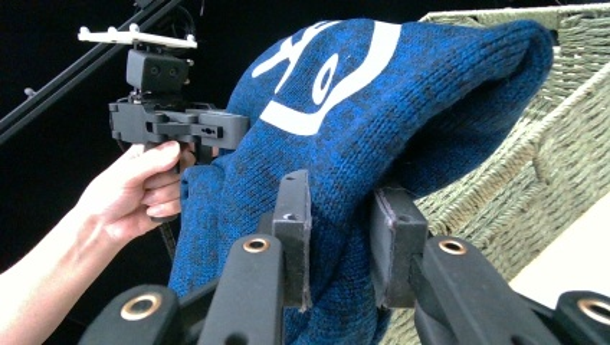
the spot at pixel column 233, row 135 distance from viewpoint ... 21.7 cm
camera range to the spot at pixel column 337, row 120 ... 9.5 cm
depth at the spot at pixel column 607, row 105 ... 22.2 cm
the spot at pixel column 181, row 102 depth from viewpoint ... 28.8 cm
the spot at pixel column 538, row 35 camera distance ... 7.7 cm
